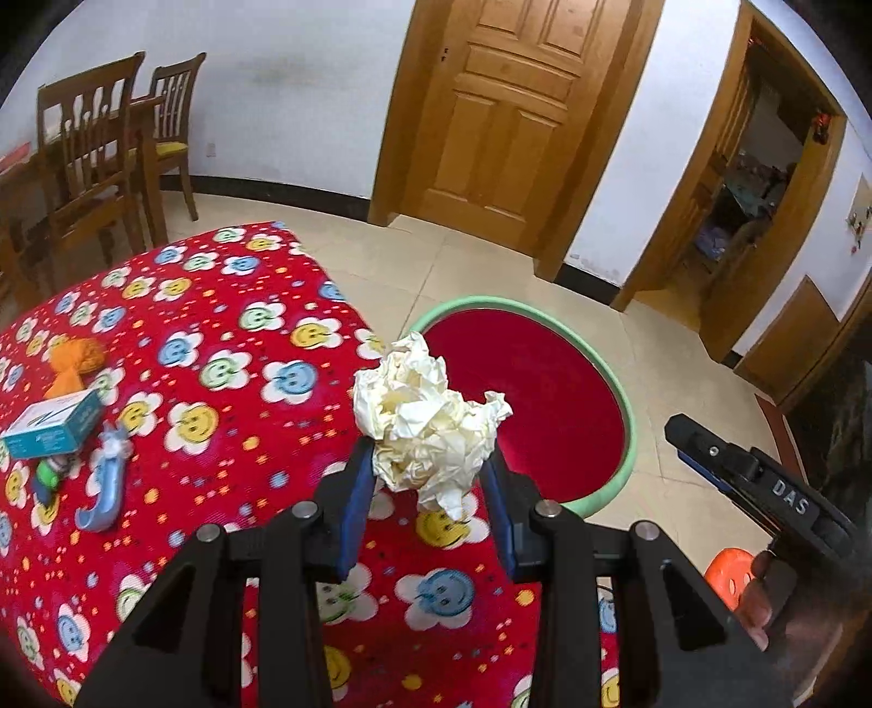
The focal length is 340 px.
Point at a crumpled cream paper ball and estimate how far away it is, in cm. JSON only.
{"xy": [425, 425], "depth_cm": 9.7}
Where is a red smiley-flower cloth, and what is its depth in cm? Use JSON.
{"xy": [218, 382], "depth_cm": 19.1}
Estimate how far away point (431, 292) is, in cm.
129.7
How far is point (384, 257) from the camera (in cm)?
139.8
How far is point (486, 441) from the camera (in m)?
0.098
